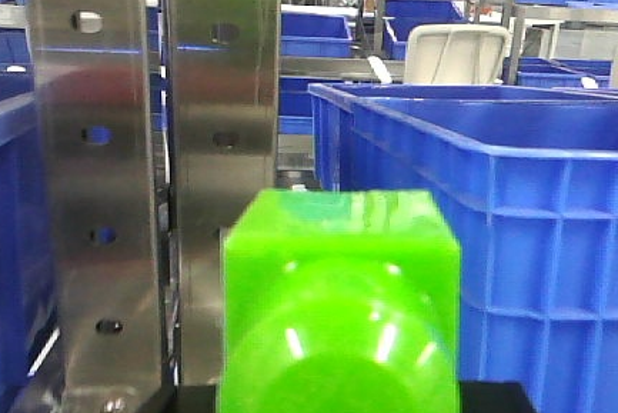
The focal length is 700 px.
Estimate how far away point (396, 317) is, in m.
0.09
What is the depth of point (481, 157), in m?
0.33
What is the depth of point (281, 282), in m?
0.09
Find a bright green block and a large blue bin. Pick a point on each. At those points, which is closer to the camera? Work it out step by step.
Bright green block: pixel (341, 275), depth ≈ 9.0 cm
Large blue bin: pixel (573, 246), depth ≈ 33.2 cm
Compare the depths: 9.0 < 33.2
Answer: bright green block
